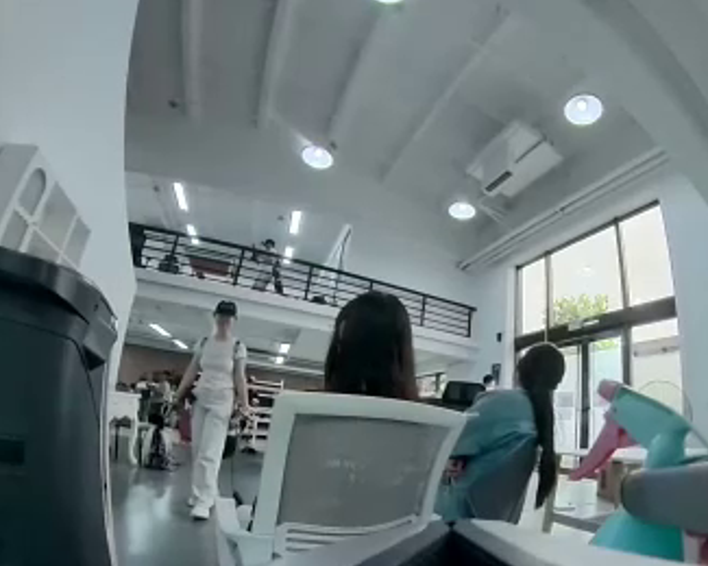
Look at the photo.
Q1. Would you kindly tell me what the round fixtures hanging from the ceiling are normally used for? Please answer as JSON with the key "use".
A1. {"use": "lighting the room"}

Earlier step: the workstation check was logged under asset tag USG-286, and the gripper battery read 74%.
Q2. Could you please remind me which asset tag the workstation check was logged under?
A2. The workstation check was logged under asset tag USG-286.

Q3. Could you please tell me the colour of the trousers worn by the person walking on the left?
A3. The walking person's trousers are white.

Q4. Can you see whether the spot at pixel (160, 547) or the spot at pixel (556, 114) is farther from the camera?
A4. spot at pixel (556, 114)

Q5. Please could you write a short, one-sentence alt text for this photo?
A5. A low-angle view of a spacious, high-ceilinged room with people seated in the foreground, someone walking by, and a railed upper level behind.

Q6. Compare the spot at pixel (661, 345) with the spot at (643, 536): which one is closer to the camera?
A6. spot at (643, 536)

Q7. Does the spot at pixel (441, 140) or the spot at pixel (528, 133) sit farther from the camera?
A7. spot at pixel (441, 140)

